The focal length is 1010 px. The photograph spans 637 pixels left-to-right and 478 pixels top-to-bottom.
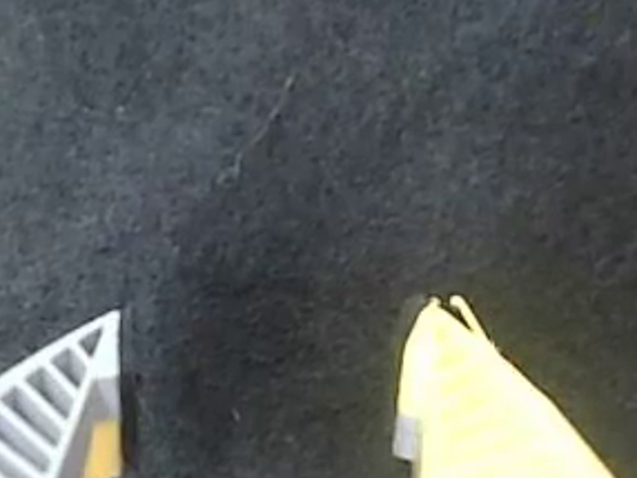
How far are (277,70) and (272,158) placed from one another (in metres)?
0.012

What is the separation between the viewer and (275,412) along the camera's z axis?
13.9 cm

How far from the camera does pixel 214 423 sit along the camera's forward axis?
139 mm

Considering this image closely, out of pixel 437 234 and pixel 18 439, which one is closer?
pixel 18 439

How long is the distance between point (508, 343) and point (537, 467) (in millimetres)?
35

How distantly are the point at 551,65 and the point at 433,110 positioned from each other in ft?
0.051

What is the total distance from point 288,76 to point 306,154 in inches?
0.41

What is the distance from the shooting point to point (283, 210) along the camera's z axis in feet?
0.444

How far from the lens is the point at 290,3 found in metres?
0.131

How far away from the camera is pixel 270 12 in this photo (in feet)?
0.431

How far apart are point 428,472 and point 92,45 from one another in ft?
0.225

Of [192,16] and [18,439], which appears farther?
[192,16]

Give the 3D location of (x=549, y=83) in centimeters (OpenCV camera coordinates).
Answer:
(2.9, -2.0, 13.4)

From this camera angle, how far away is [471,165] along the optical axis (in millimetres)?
135

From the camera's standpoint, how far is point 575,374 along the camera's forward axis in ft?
0.459

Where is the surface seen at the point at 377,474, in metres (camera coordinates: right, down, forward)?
(0.008, 0.032, 0.141)

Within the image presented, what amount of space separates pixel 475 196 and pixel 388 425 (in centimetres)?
3.3

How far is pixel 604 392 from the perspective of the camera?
14.0cm

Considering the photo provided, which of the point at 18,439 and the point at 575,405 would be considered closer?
the point at 18,439

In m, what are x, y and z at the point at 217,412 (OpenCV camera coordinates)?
(-0.014, 0.024, 0.139)

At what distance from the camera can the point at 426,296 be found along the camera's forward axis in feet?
0.452
